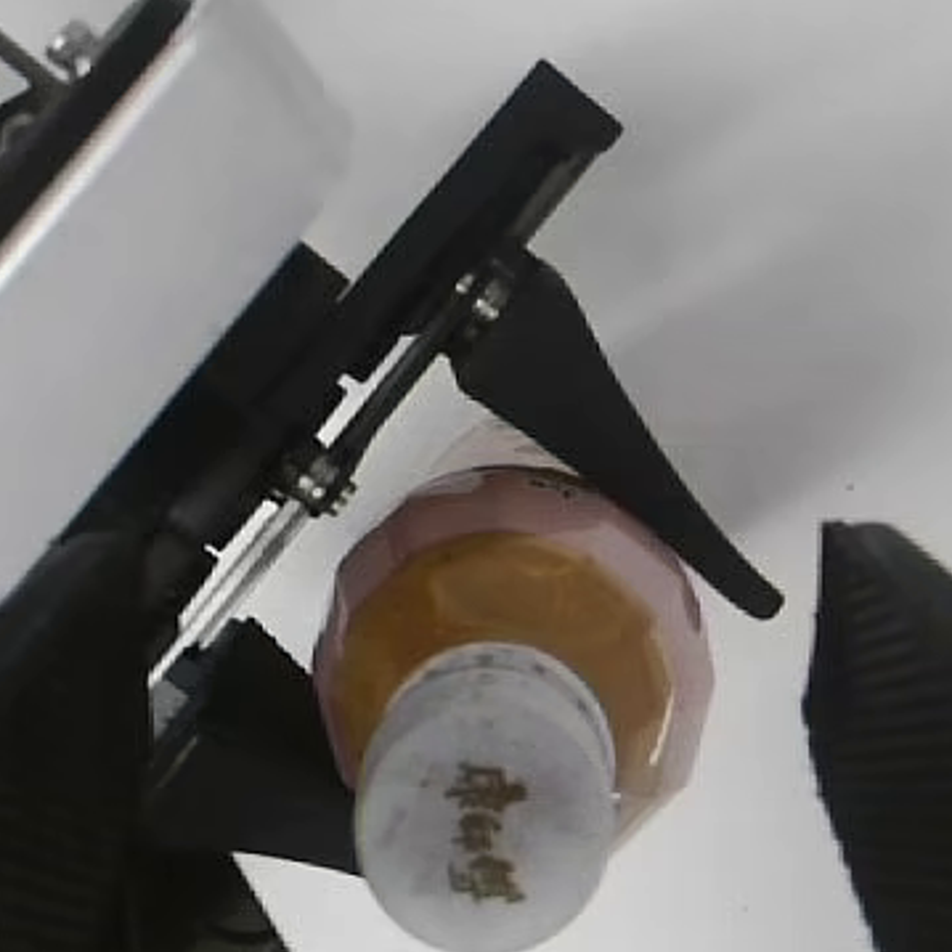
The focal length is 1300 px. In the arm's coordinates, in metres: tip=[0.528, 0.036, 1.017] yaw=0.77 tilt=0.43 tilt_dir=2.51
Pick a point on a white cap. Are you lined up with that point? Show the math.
White cap: pixel (489, 765)
Where the gripper would land: (517, 518)
Error right in the picture ~ -0.002 m
Error up in the picture ~ -0.022 m
Picture right, in the arm's axes = (cos(yaw), sin(yaw)) = (cos(0.77), sin(0.77)) = (0.718, 0.696)
Picture up, in the arm's axes = (-sin(yaw), cos(yaw)) = (-0.696, 0.718)
Move = error right * picture right + error up * picture up = -0.002 * (0.718, 0.696) + (-0.022) * (-0.696, 0.718) = (0.014, -0.017) m
Goal = tip + move = (0.528, 0.036) + (0.014, -0.017) = (0.542, 0.019) m
Distance to move = sqrt(0.014**2 + (-0.017)**2) = 0.022 m
Lined up (within 0.02 m)? 0.022 >= 0.02, so no
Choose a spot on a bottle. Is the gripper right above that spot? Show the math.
Bottle: pixel (513, 658)
Where the gripper would land: (517, 518)
Error right in the picture ~ 0.001 m
Error up in the picture ~ -0.013 m
Picture right, in the arm's axes = (cos(yaw), sin(yaw)) = (cos(0.77), sin(0.77)) = (0.718, 0.696)
Picture up, in the arm's axes = (-sin(yaw), cos(yaw)) = (-0.696, 0.718)
Move = error right * picture right + error up * picture up = 0.001 * (0.718, 0.696) + (-0.013) * (-0.696, 0.718) = (0.010, -0.009) m
Goal = tip + move = (0.528, 0.036) + (0.010, -0.009) = (0.538, 0.027) m
Distance to move = sqrt(0.010**2 + (-0.009)**2) = 0.013 m
Lined up (within 0.02 m)? 0.013 < 0.02, so yes
